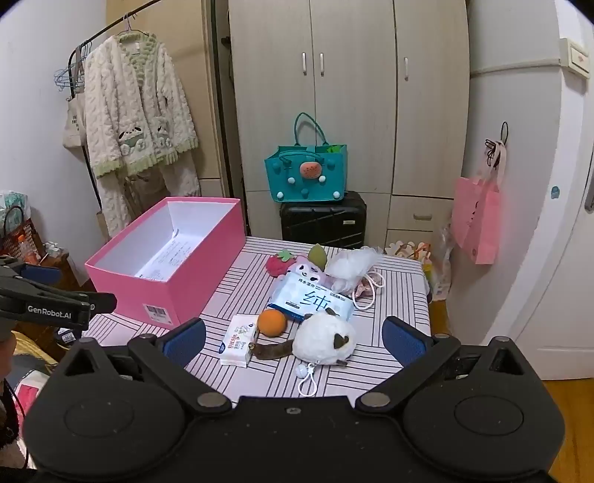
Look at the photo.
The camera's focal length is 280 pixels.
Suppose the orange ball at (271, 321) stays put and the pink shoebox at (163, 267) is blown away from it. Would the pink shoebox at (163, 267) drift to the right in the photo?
no

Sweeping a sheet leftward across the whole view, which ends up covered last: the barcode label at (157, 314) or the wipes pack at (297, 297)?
the barcode label

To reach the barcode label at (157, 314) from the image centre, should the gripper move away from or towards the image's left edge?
towards

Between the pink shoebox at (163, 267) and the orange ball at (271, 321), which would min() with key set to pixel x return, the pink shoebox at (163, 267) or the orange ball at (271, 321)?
the pink shoebox

